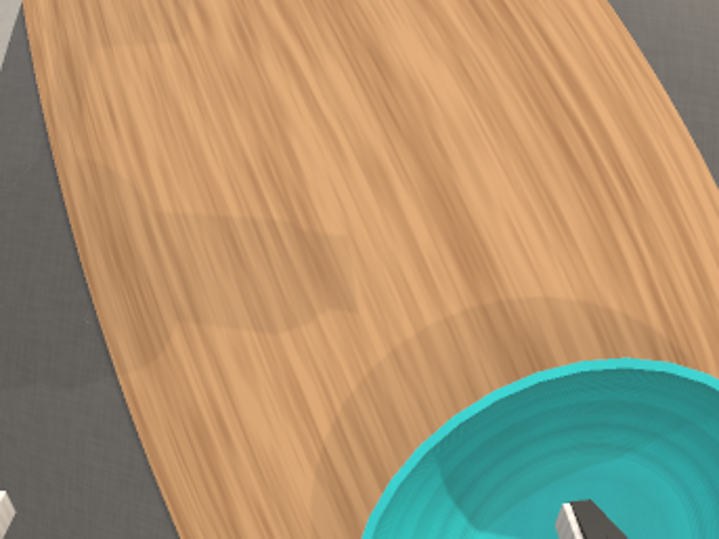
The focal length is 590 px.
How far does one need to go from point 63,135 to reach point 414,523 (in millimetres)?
237

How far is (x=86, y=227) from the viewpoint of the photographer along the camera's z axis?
25.2 cm

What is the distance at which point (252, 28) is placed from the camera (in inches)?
9.57

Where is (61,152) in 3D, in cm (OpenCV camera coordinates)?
(-14.6, -5.8, 26.0)

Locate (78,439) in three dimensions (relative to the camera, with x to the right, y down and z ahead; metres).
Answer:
(-0.130, 0.080, 0.245)

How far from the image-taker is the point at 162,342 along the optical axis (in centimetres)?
23.7

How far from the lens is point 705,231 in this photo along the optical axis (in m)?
0.196

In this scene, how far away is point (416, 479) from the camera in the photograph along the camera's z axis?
7.04 inches

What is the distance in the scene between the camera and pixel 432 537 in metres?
0.193

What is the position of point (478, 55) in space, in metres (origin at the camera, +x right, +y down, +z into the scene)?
(0.048, -0.085, 0.220)

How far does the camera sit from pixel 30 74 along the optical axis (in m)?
0.273

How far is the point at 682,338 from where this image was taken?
0.637 feet

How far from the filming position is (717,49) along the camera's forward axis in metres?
0.201
